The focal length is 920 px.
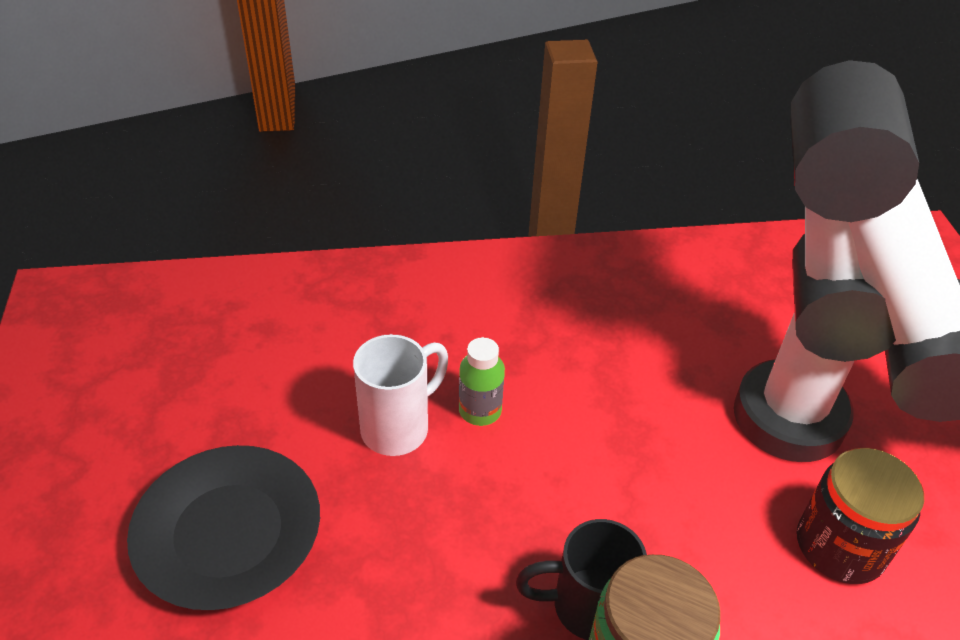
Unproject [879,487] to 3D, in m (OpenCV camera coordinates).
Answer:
(0.337, 0.141, 0.775)

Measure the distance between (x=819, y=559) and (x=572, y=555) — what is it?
225 mm

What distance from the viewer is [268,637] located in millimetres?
775

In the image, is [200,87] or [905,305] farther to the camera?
[200,87]

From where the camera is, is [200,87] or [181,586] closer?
[181,586]

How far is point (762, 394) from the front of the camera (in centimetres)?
93.1

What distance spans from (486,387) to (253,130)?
2.20 m

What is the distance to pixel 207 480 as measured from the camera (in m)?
0.87

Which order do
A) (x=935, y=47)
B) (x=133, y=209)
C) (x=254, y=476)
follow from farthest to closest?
1. (x=935, y=47)
2. (x=133, y=209)
3. (x=254, y=476)

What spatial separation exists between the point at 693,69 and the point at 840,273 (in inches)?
102.47

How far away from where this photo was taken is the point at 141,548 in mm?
813

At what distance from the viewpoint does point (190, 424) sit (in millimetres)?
928

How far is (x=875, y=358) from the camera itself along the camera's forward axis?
1018 mm

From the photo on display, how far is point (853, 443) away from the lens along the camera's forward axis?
0.94 metres

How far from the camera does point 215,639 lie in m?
0.77

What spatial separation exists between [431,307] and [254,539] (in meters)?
0.34

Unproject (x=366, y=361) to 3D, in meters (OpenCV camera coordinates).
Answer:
(-0.110, 0.040, 0.886)
